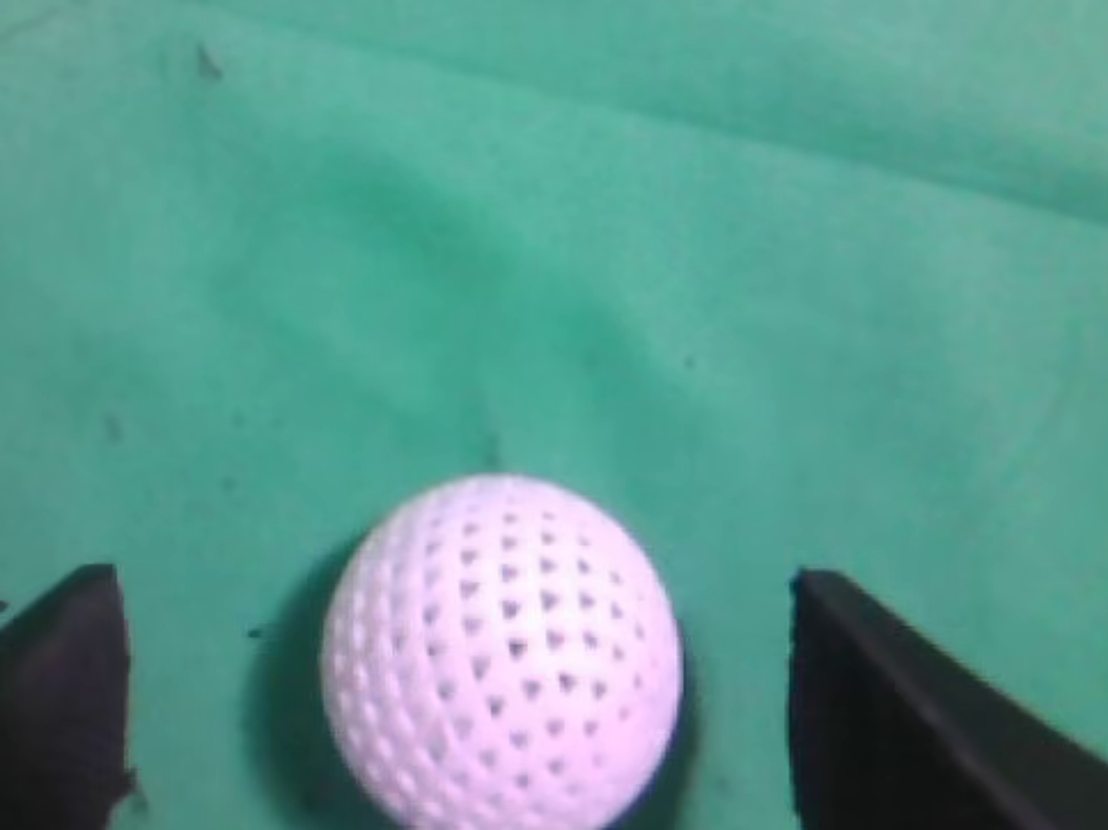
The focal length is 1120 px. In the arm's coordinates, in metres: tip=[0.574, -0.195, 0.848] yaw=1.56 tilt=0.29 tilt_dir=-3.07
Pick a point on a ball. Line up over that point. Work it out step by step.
Ball: at (501, 668)
Going straight down, the gripper lands at: (448, 556)
Offset right in the image ≈ 0.006 m
Offset up in the image ≈ -0.009 m
Image right, in the arm's axes = (cos(yaw), sin(yaw)) = (cos(1.56), sin(1.56)) = (0.011, 1.000)
Image up, in the arm's axes = (-sin(yaw), cos(yaw)) = (-1.000, 0.011)
Move = offset right × image right + offset up × image up = 0.006 × (0.011, 1.000) + (-0.009) × (-1.000, 0.011) = (0.009, 0.006) m
New position = tip + move = (0.574, -0.195) + (0.009, 0.006) = (0.583, -0.189) m
Length of the move = √(0.009² + 0.006²) = 0.011 m
Already lined up (within 0.02 m)? 0.011 < 0.02, so yes
